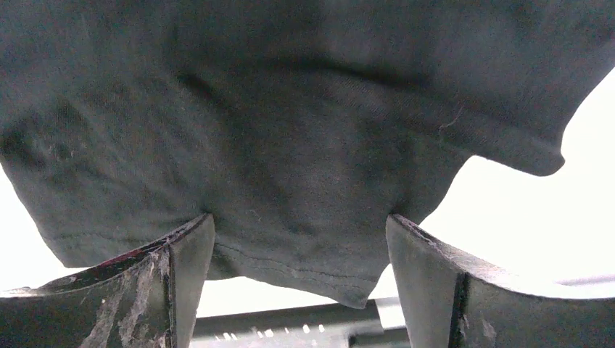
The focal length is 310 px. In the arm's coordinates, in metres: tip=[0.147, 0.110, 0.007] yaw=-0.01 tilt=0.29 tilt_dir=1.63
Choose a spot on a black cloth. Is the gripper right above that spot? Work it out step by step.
Black cloth: pixel (293, 116)
Going straight down, the gripper lands at: (299, 219)
Offset right in the image ≈ -0.003 m
Offset up in the image ≈ 0.053 m
Image right, in the arm's axes = (cos(yaw), sin(yaw)) = (cos(-0.01), sin(-0.01)) = (1.000, -0.010)
Image up, in the arm's axes = (-sin(yaw), cos(yaw)) = (0.010, 1.000)
Move = offset right × image right + offset up × image up = -0.003 × (1.000, -0.010) + 0.053 × (0.010, 1.000) = (-0.002, 0.053) m
Target = tip + move = (0.147, 0.110) + (-0.002, 0.053) = (0.145, 0.163) m
Length of the move = √((-0.002)² + 0.053²) = 0.053 m
Lined up (within 0.02 m)? 0.053 ≥ 0.02, so no
